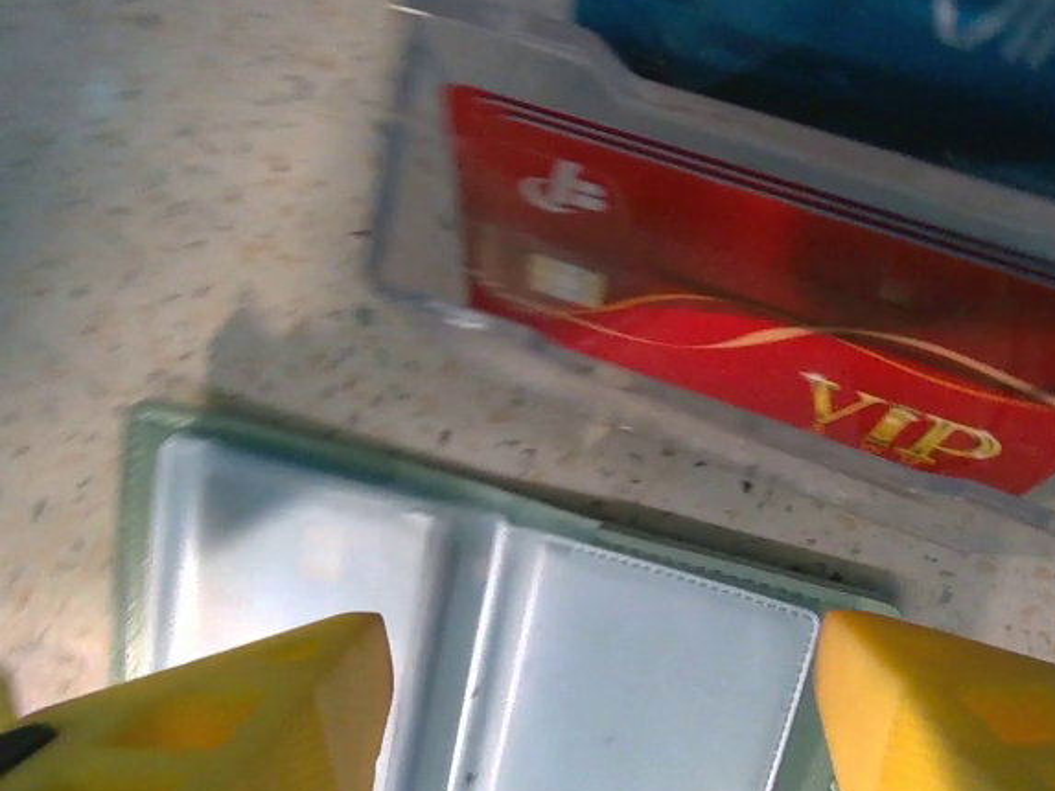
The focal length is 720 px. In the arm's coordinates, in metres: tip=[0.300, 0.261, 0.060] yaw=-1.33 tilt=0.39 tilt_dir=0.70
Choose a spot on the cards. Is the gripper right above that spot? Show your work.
Cards: at (774, 348)
Spot straight below the gripper: (642, 541)
Gap right in the picture ≈ 0.022 m
Gap up in the picture ≈ 0.038 m
Picture right, in the arm's axes = (cos(yaw), sin(yaw)) = (cos(-1.33), sin(-1.33)) = (0.238, -0.971)
Picture up, in the arm's axes = (-sin(yaw), cos(yaw)) = (0.971, 0.238)
Move = gap right × picture right + gap up × picture up = 0.022 × (0.238, -0.971) + 0.038 × (0.971, 0.238) = (0.042, -0.012) m
New position = tip + move = (0.300, 0.261) + (0.042, -0.012) = (0.342, 0.249) m
Distance to move = √(0.042² + (-0.012)²) = 0.044 m
Lined up (within 0.02 m)? 0.044 ≥ 0.02, so no
